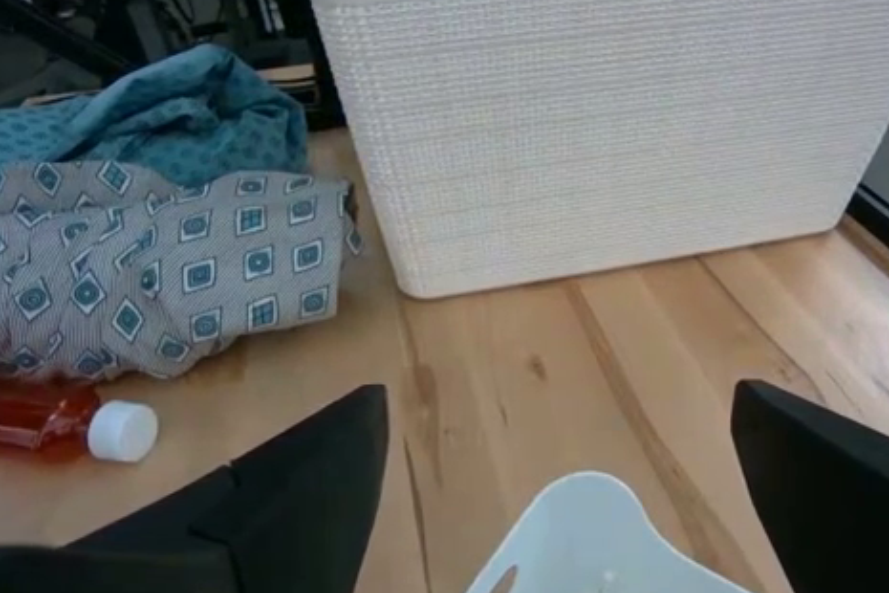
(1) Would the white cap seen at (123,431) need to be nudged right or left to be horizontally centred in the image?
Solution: right
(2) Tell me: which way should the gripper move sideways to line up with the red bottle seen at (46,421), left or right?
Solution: left
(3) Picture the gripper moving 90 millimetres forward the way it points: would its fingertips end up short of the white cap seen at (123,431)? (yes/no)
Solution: yes
